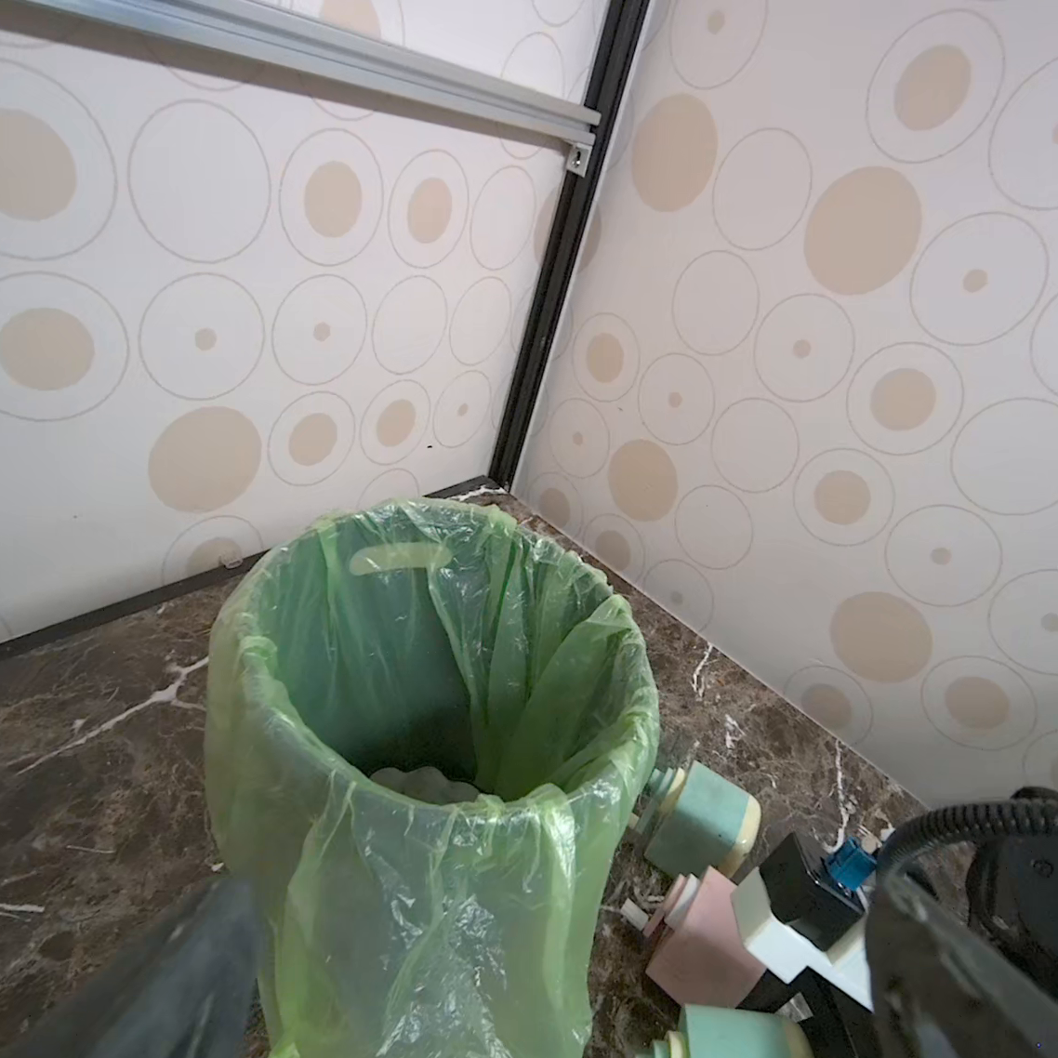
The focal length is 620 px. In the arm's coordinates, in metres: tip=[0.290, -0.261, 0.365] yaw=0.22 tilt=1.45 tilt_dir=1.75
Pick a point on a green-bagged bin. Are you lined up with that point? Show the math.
Green-bagged bin: pixel (416, 641)
Spot straight below the gripper: below the picture
Error right in the picture ≈ -0.038 m
Error up in the picture ≈ 0.255 m
Picture right, in the arm's axes = (cos(yaw), sin(yaw)) = (cos(0.22), sin(0.22)) = (0.976, 0.218)
Picture up, in the arm's axes = (-sin(yaw), cos(yaw)) = (-0.218, 0.976)
Move = error right × picture right + error up × picture up = -0.038 × (0.976, 0.218) + 0.255 × (-0.218, 0.976) = (-0.093, 0.241) m
Goal = tip + move = (0.290, -0.261) + (-0.093, 0.241) = (0.197, -0.020) m
Distance to move = √((-0.093)² + 0.241²) = 0.258 m
Lined up (within 0.02 m)? 0.258 ≥ 0.02, so no
